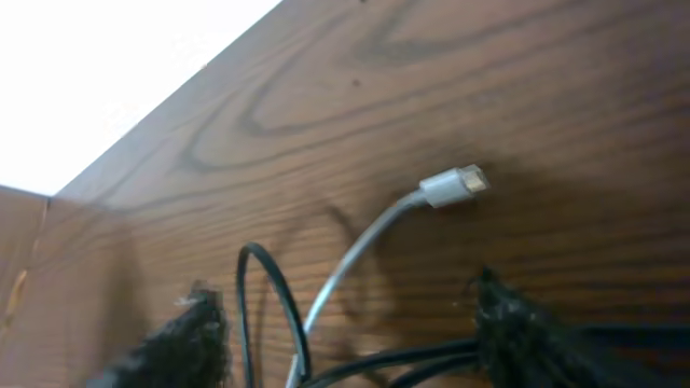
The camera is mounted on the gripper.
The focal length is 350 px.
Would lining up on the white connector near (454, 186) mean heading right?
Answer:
yep
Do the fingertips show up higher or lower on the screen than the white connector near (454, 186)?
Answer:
lower
